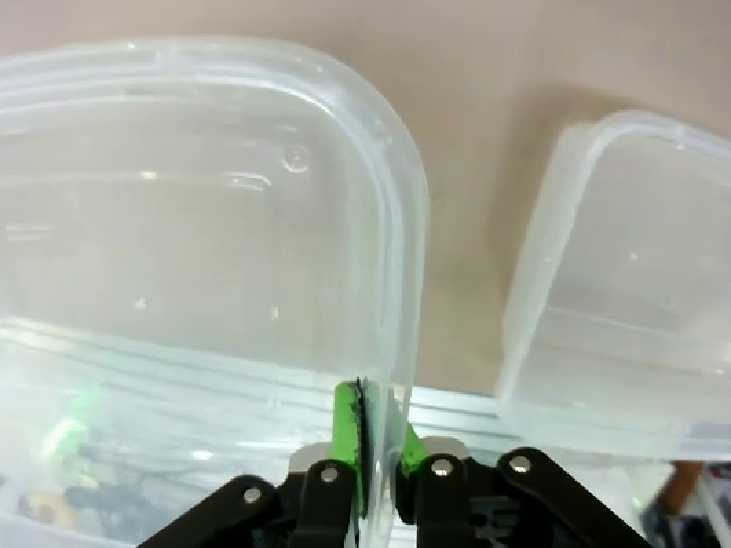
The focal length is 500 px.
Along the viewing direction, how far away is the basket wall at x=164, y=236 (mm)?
Approx. 312 millimetres.
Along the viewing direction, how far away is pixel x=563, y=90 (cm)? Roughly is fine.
Approx. 31 centimetres.
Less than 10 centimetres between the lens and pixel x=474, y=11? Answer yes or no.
No.
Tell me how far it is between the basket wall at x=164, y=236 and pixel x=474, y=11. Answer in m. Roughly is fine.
Approx. 0.25 metres.
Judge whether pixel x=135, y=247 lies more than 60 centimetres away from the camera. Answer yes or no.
No.
